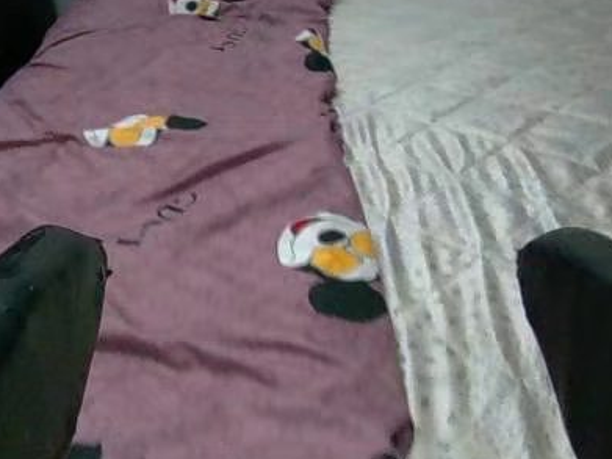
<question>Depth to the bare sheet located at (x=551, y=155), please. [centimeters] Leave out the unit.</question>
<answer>64.3</answer>
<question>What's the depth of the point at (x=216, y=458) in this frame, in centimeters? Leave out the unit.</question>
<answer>33.1</answer>
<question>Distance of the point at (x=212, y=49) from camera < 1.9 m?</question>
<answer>yes</answer>
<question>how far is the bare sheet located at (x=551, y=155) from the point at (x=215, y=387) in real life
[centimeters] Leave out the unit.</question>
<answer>43.2</answer>
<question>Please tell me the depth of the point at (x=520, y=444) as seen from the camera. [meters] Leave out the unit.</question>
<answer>0.370</answer>
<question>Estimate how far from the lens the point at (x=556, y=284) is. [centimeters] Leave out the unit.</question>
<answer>9.5</answer>
